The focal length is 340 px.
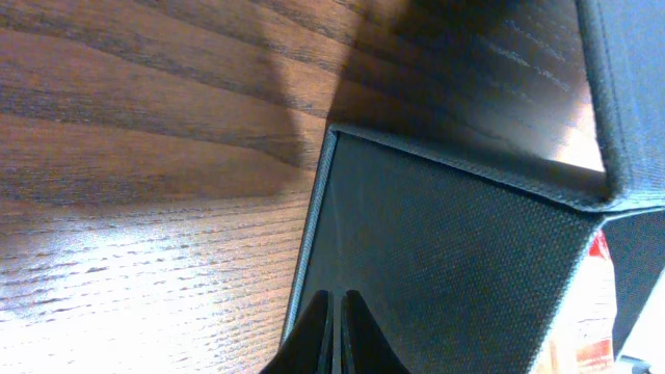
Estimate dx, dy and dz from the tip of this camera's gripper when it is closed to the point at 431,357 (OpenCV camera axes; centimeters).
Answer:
(2.3, 0.5, -1.8)

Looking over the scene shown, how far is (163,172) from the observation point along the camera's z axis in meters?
0.090

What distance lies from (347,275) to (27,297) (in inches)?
3.21

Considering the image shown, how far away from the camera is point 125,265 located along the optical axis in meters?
0.092

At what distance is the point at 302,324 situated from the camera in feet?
0.233

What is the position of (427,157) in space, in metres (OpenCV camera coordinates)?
(0.021, -0.007, 0.077)

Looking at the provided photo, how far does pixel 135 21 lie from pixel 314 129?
5.7 centimetres

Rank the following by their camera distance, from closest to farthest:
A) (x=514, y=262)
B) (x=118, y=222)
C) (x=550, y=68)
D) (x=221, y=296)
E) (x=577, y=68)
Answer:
(x=514, y=262), (x=118, y=222), (x=221, y=296), (x=550, y=68), (x=577, y=68)

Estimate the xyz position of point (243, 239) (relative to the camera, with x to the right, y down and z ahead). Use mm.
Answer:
(-30, 17, 112)

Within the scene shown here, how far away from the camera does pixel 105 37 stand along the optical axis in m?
0.073

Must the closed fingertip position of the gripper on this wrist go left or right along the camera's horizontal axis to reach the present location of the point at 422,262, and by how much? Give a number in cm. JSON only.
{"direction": "right", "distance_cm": 2.1}

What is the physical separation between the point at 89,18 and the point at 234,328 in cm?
10.3

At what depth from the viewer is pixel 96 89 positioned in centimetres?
7.5

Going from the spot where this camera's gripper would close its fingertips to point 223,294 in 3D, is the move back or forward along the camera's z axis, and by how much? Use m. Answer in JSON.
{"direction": "forward", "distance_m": 0.020}

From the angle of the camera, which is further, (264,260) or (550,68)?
(550,68)

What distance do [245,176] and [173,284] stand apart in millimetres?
40

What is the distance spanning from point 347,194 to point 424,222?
0.032 meters

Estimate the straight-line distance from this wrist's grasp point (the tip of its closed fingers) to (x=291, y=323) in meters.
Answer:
0.049

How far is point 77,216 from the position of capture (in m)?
0.081

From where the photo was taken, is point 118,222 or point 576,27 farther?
point 576,27

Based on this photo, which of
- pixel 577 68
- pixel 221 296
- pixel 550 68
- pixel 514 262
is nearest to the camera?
pixel 514 262

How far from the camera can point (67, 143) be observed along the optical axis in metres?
0.075

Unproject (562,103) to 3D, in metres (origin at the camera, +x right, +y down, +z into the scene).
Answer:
(0.152, -0.057, 0.223)

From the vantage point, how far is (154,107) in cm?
8.3

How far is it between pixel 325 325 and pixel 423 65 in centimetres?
10.6

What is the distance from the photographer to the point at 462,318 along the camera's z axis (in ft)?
0.227

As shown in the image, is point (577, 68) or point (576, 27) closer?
point (576, 27)
